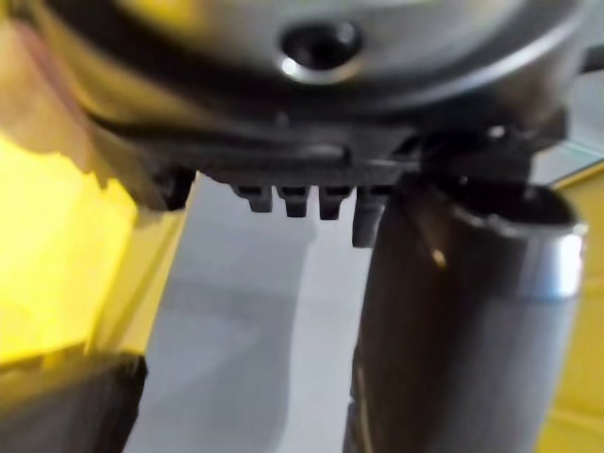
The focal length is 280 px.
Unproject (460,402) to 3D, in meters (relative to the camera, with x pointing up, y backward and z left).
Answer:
(-0.028, -0.049, -0.025)

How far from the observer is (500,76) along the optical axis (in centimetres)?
4.5

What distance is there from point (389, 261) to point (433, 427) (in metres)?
0.032

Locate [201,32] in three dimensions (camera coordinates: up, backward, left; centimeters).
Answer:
(3.2, -4.3, 1.7)

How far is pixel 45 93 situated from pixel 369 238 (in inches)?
5.77

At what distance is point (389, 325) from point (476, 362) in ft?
0.060

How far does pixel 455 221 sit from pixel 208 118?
4.7 cm

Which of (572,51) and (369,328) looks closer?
(572,51)

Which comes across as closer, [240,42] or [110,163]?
[240,42]

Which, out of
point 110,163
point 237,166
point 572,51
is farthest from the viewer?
point 110,163

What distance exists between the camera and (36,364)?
0.079 m

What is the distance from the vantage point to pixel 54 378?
0.246 feet

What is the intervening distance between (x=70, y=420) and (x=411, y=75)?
110mm

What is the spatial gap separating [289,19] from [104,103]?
0.037 metres

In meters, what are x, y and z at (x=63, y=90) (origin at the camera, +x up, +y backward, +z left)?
(0.061, -0.112, 0.100)

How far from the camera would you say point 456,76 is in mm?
45

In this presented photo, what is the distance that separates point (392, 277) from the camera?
0.202 feet

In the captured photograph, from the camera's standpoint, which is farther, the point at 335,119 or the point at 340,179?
the point at 340,179

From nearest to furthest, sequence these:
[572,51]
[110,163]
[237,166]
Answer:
[572,51]
[237,166]
[110,163]

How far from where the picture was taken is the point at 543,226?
44 mm

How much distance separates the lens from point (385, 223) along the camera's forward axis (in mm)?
66

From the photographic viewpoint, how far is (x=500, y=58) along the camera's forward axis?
0.142 ft

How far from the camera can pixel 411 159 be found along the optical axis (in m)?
0.058
